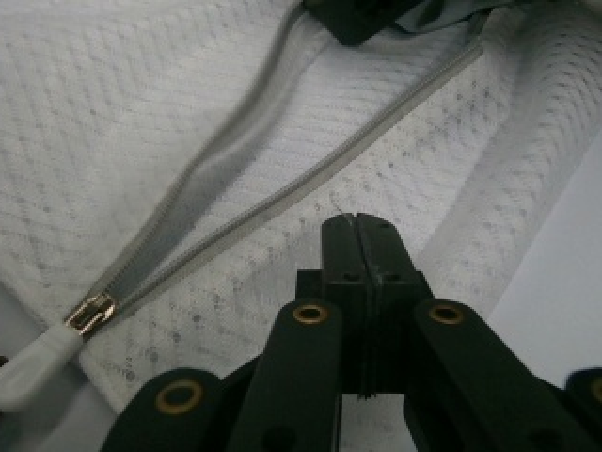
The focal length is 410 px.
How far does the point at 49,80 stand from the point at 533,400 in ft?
0.526

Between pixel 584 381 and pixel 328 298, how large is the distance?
4.1 centimetres

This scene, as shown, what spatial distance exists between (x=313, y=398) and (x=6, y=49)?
0.157 m

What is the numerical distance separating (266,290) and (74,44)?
11.5 centimetres

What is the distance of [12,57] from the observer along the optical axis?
138 mm

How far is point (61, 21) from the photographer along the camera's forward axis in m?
0.146

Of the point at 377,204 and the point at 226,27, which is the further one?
the point at 226,27

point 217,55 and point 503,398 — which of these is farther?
point 217,55

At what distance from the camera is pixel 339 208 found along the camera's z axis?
12.5cm

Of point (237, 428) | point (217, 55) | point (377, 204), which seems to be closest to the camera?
point (237, 428)

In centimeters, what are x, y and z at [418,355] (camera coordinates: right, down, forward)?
(1.9, 2.1, 6.6)

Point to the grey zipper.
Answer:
(275,204)

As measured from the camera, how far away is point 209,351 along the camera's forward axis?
92 mm

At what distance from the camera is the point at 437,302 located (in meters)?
0.071

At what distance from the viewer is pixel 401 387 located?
0.247 ft

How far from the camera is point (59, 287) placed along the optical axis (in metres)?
0.101

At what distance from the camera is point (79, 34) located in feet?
0.475

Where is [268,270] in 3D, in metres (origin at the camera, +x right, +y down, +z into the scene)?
(-0.008, 0.011, 0.103)
